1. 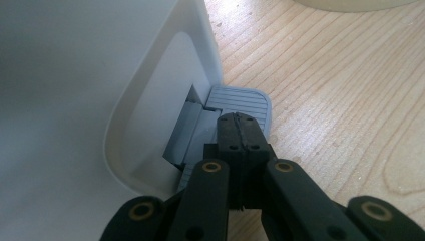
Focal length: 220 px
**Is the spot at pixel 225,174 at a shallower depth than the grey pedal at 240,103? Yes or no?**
Yes.

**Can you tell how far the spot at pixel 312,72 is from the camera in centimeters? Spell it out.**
Fourteen centimetres.

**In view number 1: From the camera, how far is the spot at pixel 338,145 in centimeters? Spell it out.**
Twelve centimetres.

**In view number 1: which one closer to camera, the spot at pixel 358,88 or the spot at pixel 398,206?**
The spot at pixel 398,206.

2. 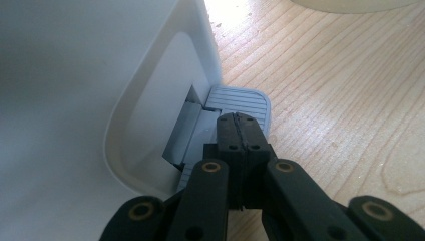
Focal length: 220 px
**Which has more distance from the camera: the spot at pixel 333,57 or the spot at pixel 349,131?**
The spot at pixel 333,57.

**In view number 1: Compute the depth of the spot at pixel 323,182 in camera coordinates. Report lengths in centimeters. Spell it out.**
Eleven centimetres.

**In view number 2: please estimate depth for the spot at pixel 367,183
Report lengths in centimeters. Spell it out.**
Eleven centimetres.

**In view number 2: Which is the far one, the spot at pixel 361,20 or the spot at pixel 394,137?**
The spot at pixel 361,20.

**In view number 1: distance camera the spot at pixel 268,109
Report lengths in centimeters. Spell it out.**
Thirteen centimetres.

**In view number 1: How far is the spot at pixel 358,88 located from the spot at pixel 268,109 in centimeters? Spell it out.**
Six centimetres.

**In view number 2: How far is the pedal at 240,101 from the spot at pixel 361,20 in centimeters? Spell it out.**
Eleven centimetres.

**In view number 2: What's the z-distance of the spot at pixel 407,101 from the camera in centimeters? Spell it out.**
Twelve centimetres.

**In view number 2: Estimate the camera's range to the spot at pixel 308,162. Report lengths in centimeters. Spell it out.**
Twelve centimetres.

